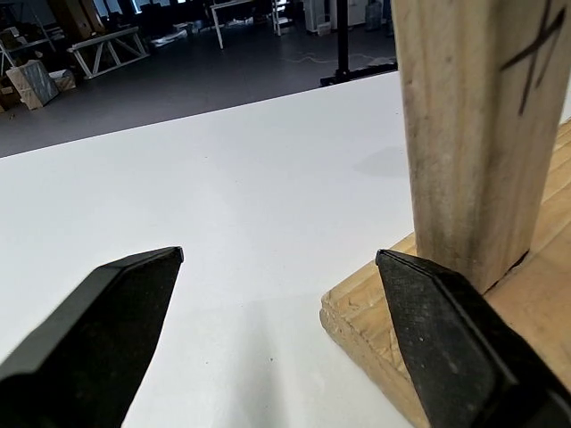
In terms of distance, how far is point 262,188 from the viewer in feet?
0.683

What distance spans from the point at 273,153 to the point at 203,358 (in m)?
0.181

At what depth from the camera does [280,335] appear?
0.403 ft

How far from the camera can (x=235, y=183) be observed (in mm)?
221

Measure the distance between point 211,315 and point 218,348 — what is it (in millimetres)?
18

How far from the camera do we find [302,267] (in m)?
0.148

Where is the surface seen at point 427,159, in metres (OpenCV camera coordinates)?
(0.041, -0.022, 0.079)

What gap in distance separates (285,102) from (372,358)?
1.024ft

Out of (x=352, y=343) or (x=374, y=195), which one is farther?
(x=374, y=195)

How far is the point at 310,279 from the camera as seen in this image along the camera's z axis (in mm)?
141

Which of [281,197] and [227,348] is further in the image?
[281,197]

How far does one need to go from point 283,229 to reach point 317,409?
0.099 meters

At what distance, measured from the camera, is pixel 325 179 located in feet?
0.664

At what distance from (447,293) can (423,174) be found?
0.038 m

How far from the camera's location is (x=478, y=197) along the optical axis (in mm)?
79

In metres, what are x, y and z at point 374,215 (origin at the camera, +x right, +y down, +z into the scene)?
(0.054, -0.011, 0.165)

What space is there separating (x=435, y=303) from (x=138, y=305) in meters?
0.074

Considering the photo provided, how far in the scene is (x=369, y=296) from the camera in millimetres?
110

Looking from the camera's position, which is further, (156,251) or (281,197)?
(281,197)

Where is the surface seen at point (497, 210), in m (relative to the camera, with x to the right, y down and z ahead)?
(0.067, -0.007, 0.086)

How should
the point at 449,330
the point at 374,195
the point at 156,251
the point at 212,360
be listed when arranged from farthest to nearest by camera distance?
the point at 374,195, the point at 212,360, the point at 156,251, the point at 449,330

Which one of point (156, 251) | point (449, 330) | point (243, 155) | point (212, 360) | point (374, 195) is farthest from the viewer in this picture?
point (243, 155)

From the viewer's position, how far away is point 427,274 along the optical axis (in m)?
0.068
